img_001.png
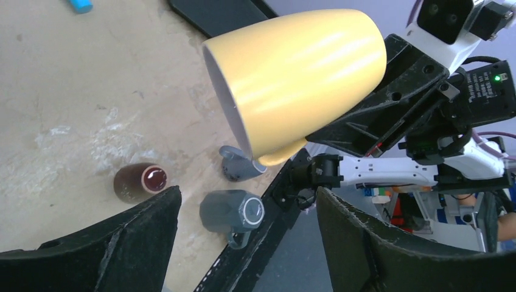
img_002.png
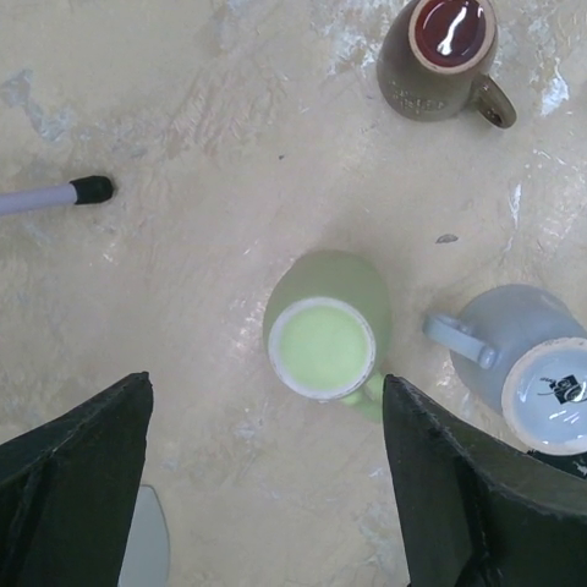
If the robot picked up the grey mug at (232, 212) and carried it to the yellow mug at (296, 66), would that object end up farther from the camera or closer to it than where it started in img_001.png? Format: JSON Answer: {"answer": "closer"}
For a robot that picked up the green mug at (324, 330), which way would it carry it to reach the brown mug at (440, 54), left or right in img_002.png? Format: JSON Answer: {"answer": "right"}
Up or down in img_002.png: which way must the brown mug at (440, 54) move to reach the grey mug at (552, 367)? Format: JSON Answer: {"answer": "down"}
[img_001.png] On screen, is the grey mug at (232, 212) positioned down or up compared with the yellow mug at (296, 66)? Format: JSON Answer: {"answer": "down"}
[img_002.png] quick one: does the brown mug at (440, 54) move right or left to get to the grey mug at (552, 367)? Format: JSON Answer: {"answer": "right"}
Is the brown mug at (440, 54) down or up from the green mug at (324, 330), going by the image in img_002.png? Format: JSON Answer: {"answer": "up"}
